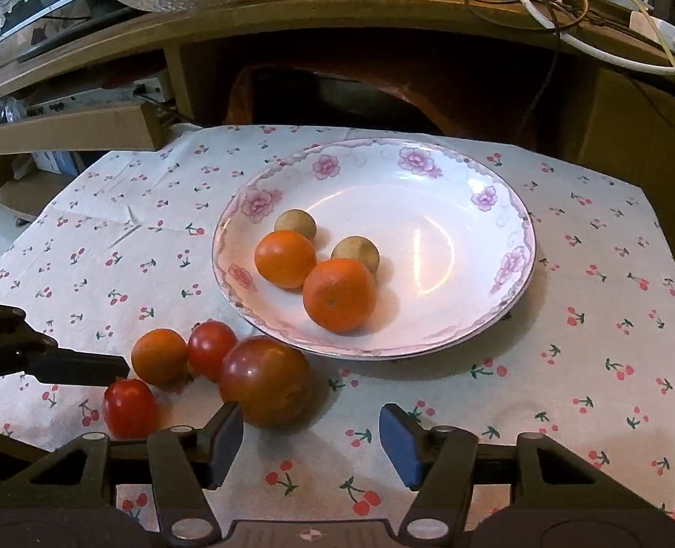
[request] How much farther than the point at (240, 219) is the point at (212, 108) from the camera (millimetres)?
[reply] 174 mm.
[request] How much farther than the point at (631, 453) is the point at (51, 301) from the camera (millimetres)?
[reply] 105 mm.
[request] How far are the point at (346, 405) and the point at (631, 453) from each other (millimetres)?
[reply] 149 mm.
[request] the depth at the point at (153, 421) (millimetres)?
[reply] 173 mm.
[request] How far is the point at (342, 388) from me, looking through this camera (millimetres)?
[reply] 189 mm.
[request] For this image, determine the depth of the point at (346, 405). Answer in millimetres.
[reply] 183 mm.
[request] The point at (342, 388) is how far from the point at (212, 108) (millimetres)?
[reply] 367 mm.
